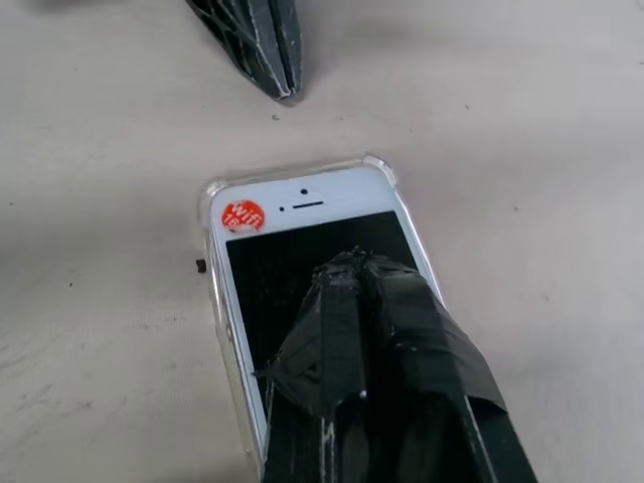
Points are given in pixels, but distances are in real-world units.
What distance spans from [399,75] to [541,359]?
96 millimetres

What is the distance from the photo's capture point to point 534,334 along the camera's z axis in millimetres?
107

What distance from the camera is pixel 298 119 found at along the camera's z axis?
0.389 feet

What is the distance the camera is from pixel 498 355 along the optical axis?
103 mm

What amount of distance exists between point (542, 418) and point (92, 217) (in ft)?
0.41

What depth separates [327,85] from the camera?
12.4cm

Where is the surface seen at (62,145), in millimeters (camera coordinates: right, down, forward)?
(-67, -25, 103)

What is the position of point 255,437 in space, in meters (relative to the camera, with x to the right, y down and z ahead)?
(-0.014, 0.043, 0.086)

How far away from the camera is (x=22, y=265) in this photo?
0.301 feet

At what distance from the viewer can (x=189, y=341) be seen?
3.68 inches

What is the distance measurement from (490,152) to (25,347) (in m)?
0.14

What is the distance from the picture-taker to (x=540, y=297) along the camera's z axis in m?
0.11

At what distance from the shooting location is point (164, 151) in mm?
108

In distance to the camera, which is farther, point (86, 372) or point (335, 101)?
point (335, 101)

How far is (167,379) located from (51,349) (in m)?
0.03

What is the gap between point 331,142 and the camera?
119 mm

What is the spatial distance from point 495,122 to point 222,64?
0.09 m

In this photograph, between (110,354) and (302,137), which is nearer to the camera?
(110,354)

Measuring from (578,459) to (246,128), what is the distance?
12.3 centimetres

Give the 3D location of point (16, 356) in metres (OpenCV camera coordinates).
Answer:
(-0.066, 0.025, 0.085)
